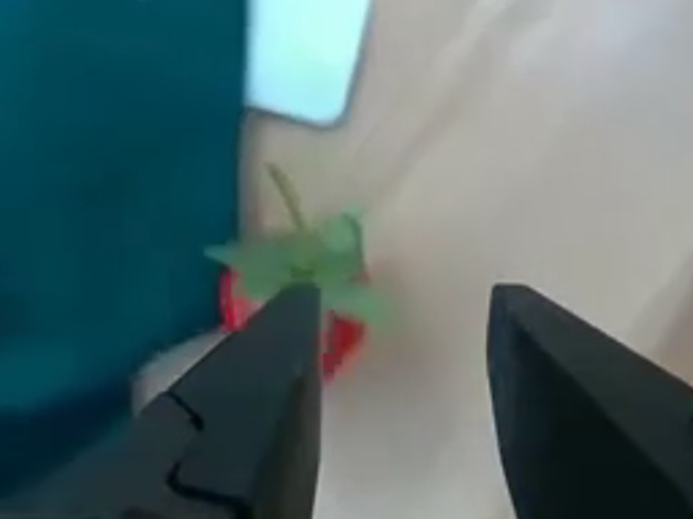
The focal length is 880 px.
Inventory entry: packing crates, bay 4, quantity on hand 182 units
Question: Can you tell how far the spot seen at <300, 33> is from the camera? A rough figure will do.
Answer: about 20 cm

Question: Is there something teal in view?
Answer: Yes, there is something teal on the left side.

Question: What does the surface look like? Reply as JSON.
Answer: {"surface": "smooth, pale beige"}

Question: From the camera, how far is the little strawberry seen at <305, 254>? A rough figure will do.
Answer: about 19 cm

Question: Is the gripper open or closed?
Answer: The gripper is open.

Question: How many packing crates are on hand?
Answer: 182 units

